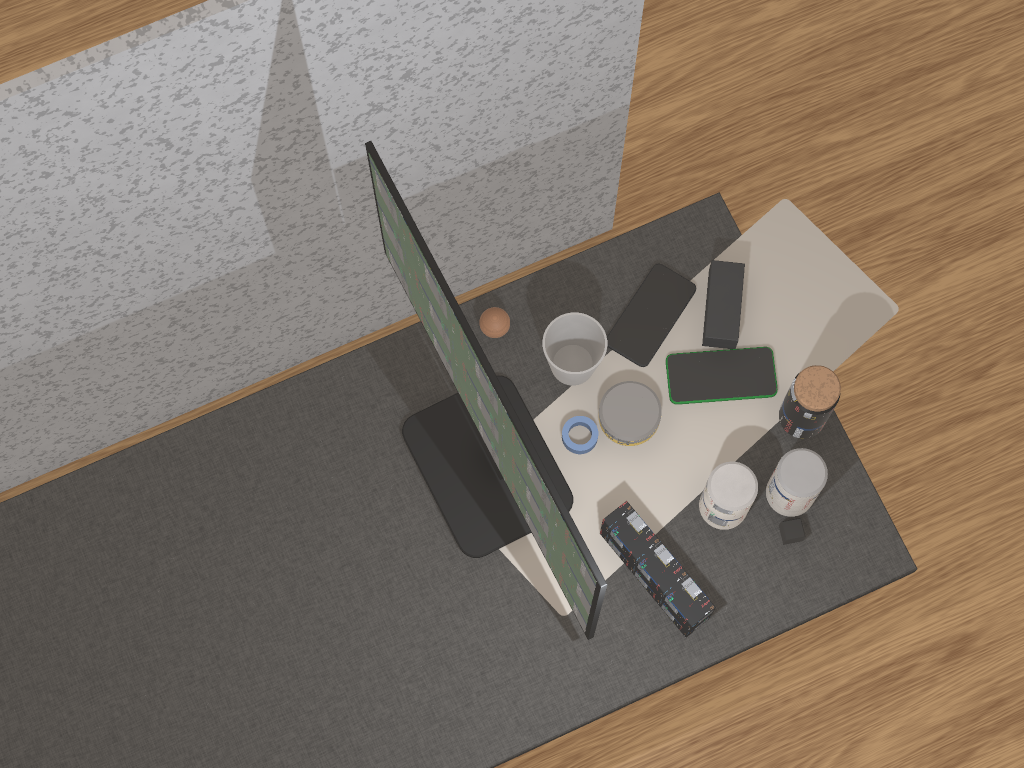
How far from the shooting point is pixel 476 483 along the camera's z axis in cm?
258.7

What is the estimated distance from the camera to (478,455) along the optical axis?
102.29 inches

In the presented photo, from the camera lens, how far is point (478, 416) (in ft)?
7.829

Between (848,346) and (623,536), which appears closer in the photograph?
(623,536)

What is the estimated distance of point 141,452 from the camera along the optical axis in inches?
102.78

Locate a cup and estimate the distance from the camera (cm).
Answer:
[574,347], 264.9 cm

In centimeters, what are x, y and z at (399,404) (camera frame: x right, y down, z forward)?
(-15.5, 2.8, 263.0)

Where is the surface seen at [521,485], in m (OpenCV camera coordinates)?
(0.011, 0.122, 2.295)

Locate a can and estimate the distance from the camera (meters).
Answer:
[728,495], 2.469 meters

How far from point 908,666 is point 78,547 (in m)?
1.517

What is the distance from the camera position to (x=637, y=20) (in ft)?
9.083

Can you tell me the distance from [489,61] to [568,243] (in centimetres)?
89.5

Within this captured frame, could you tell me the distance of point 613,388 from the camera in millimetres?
2599

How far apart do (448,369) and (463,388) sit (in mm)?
69

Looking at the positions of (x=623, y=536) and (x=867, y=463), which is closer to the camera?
(x=623, y=536)

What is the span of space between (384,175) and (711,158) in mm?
1536

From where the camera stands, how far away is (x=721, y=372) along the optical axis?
2.634 meters

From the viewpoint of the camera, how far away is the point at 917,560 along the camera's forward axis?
11.138 ft
